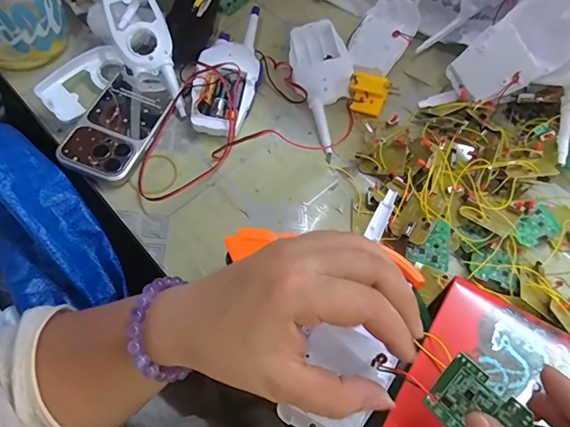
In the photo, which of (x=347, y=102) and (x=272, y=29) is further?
(x=272, y=29)

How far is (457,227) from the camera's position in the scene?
36.3cm

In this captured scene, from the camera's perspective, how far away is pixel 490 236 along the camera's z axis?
1.153 ft

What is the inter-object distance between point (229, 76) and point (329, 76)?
0.339ft

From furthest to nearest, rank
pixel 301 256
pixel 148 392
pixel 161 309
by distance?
pixel 148 392, pixel 161 309, pixel 301 256

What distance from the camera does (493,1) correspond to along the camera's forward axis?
452 millimetres

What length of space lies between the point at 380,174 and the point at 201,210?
0.173m

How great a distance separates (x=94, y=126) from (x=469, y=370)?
390 mm

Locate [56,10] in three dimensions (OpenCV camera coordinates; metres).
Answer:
(-0.259, -0.230, 0.465)

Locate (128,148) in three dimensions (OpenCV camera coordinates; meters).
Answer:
(-0.155, -0.064, 0.410)

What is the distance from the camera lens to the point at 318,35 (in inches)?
18.63

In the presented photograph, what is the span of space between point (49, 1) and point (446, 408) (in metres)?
0.527

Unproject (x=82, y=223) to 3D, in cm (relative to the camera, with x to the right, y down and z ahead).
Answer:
(-19.2, 1.0, 39.4)

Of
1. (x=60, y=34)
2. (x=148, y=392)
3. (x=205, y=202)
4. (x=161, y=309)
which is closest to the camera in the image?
(x=161, y=309)

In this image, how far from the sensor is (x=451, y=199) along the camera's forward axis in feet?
1.191

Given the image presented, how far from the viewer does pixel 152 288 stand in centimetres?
24.1

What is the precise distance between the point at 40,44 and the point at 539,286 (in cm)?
55.7

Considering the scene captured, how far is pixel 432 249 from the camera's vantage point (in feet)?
1.149

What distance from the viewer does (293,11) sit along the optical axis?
0.528 m

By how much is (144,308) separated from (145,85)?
322mm

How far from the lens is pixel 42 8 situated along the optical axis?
1.449 ft

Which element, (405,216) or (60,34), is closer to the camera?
(405,216)

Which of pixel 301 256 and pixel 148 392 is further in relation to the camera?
pixel 148 392
